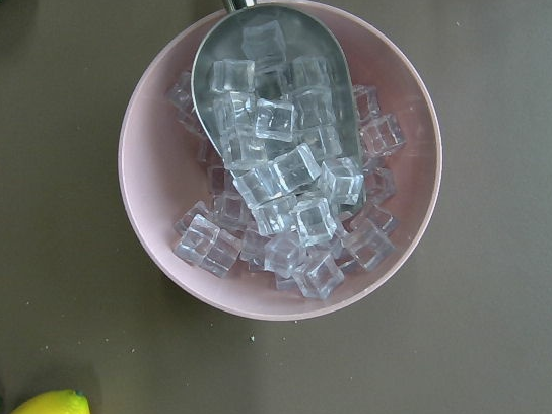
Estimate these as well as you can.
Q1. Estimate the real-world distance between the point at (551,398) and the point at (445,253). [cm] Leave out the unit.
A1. 13.8

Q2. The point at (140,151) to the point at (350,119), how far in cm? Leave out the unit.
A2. 13.8

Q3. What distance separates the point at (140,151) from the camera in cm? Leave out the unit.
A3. 31.0

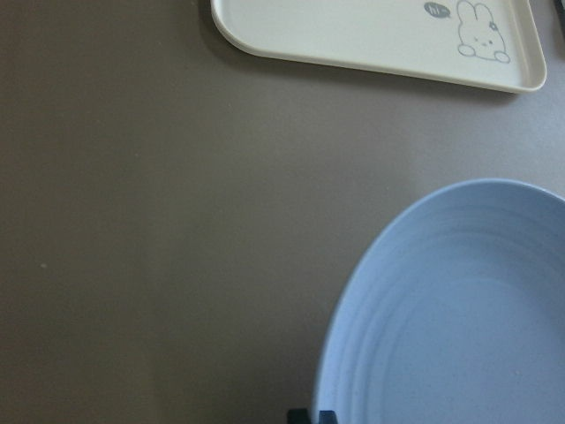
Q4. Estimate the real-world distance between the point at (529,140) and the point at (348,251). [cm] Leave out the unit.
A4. 21.6

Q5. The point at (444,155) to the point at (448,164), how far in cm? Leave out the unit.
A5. 0.8

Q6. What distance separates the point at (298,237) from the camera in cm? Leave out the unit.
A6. 26.5

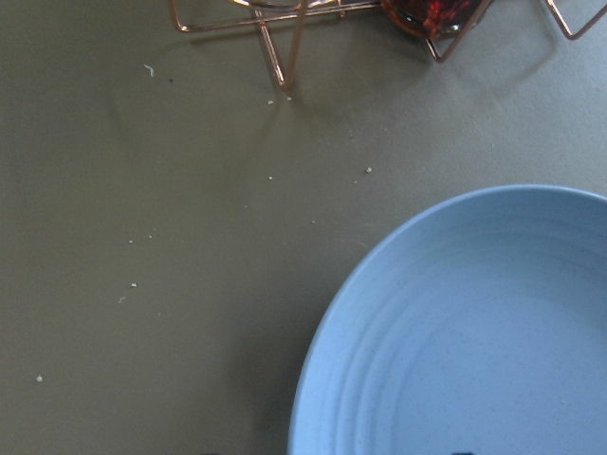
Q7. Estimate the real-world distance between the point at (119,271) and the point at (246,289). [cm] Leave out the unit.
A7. 5.4

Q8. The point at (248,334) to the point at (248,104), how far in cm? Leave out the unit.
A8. 11.2

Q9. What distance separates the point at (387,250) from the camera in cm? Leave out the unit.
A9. 17.8

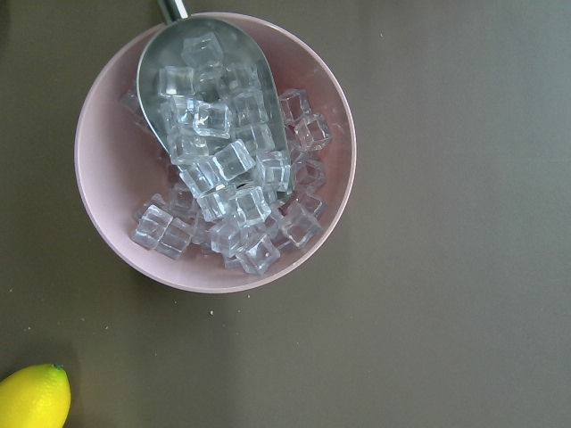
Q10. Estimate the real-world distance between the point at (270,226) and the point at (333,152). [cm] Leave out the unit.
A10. 8.0

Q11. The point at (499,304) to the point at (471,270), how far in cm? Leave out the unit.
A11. 4.0

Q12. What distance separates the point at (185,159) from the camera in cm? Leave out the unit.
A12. 30.2

